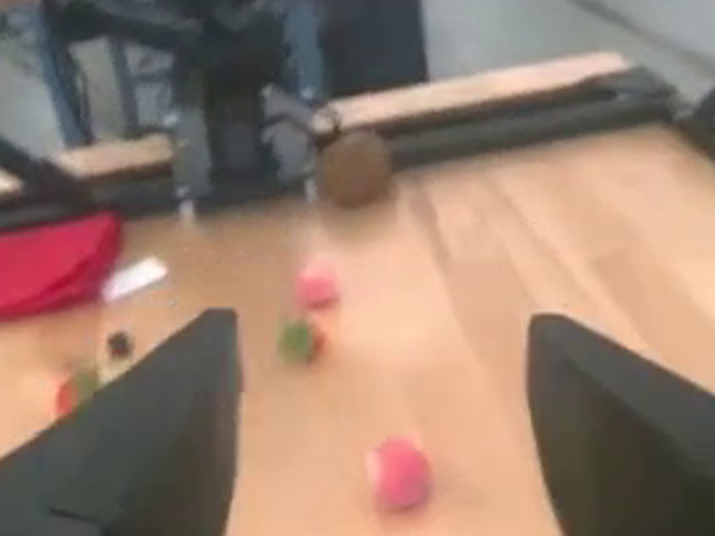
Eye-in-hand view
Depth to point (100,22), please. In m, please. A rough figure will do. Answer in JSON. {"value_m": 0.80}
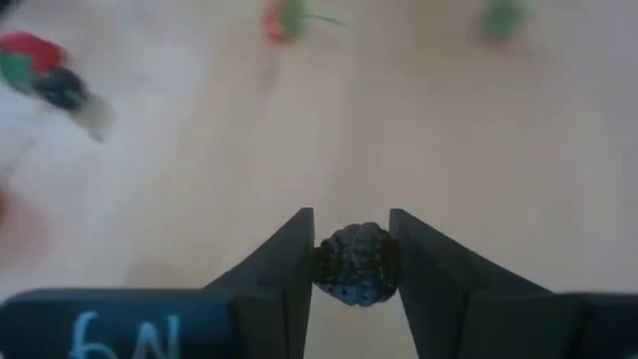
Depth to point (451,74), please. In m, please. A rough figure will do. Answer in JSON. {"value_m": 0.19}
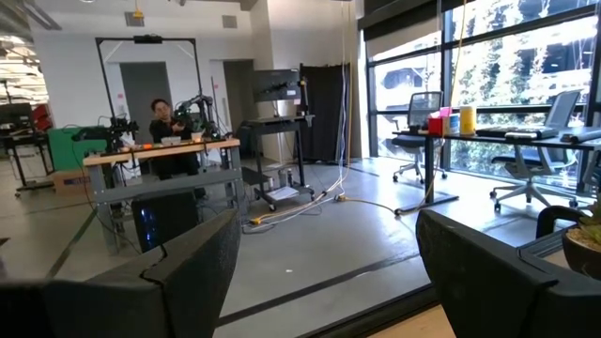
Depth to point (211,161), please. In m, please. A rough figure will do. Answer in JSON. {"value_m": 2.80}
